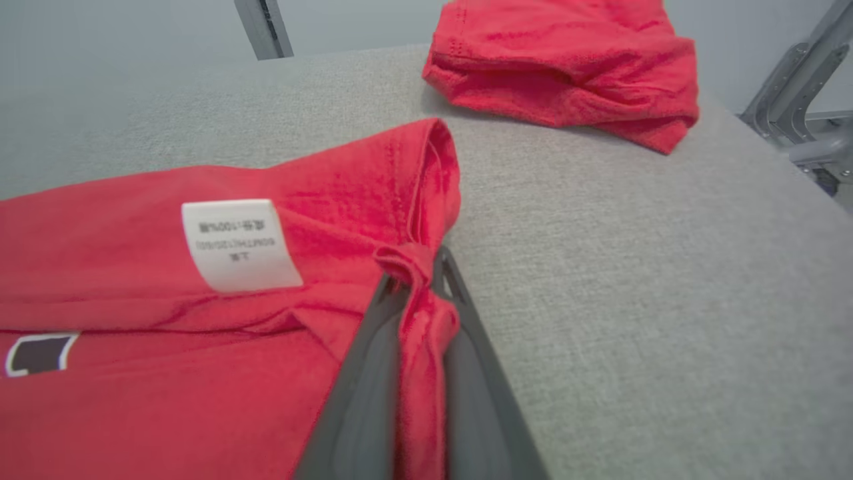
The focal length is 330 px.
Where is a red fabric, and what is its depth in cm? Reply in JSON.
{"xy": [549, 62], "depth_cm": 17.5}
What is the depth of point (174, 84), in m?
0.274
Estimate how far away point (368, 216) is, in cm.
12.3
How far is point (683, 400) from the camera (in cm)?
10.8
